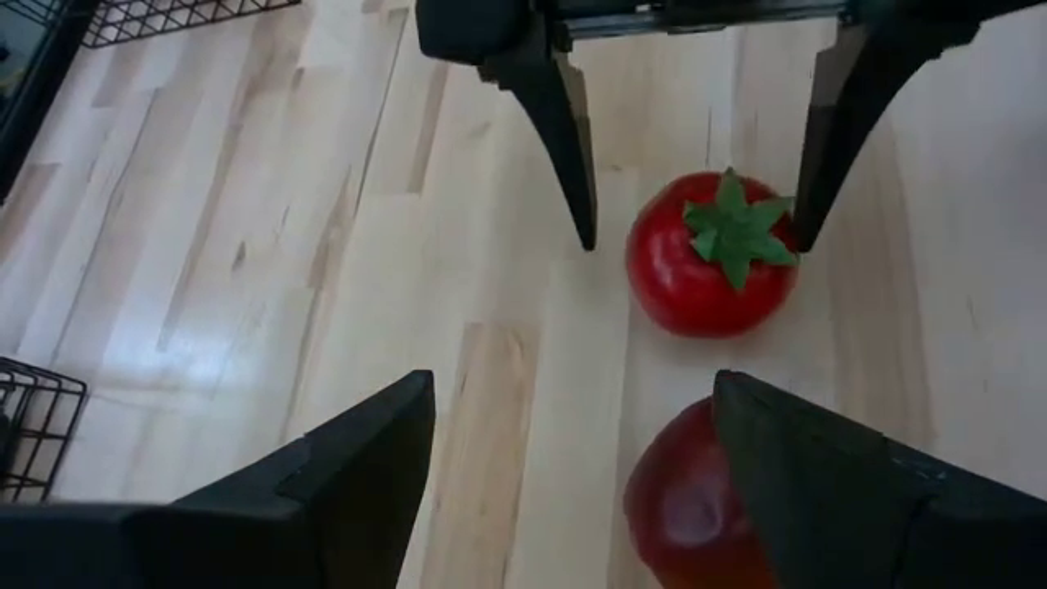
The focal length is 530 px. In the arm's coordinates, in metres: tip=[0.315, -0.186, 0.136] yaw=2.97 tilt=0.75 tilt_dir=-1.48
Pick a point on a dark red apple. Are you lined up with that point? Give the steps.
Dark red apple: at (687, 511)
Going straight down, the gripper lands at: (628, 454)
Error right in the picture ≈ 0.021 m
Error up in the picture ≈ -0.024 m
Picture right, in the arm's axes = (cos(yaw), sin(yaw)) = (cos(2.97), sin(2.97)) = (-0.985, 0.171)
Picture up, in the arm's axes = (-sin(yaw), cos(yaw)) = (-0.171, -0.985)
Move = error right × picture right + error up × picture up = 0.021 × (-0.985, 0.171) + (-0.024) × (-0.171, -0.985) = (-0.017, 0.027) m
Target = tip + move = (0.315, -0.186) + (-0.017, 0.027) = (0.298, -0.159) m
Distance to move = √((-0.017)² + 0.027²) = 0.032 m
Lined up (within 0.02 m)? 0.032 ≥ 0.02, so no
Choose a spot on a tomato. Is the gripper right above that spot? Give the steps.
Tomato: at (717, 254)
Going straight down, the gripper lands at: (628, 454)
Error right in the picture ≈ 0.042 m
Error up in the picture ≈ 0.065 m
Picture right, in the arm's axes = (cos(yaw), sin(yaw)) = (cos(2.97), sin(2.97)) = (-0.985, 0.171)
Picture up, in the arm's axes = (-sin(yaw), cos(yaw)) = (-0.171, -0.985)
Move = error right × picture right + error up × picture up = 0.042 × (-0.985, 0.171) + 0.065 × (-0.171, -0.985) = (-0.052, -0.057) m
Target = tip + move = (0.315, -0.186) + (-0.052, -0.057) = (0.263, -0.243) m
Distance to move = √((-0.052)² + (-0.057)²) = 0.077 m
Lined up (within 0.02 m)? 0.077 ≥ 0.02, so no
